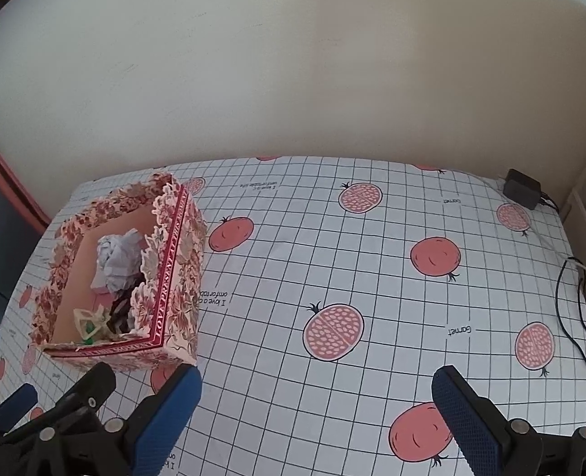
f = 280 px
direct distance the surface at [331, 292]–the surface at [115, 428]:
28.3 centimeters
distance between the surface at [113, 358] and the surface at [192, 200]:
24.0 centimeters
depth of the surface at [113, 358]:
24.8 centimeters
depth at the surface at [203, 101]:
51.7 centimeters
camera-to-surface at [127, 382] distance:
27.9 centimeters
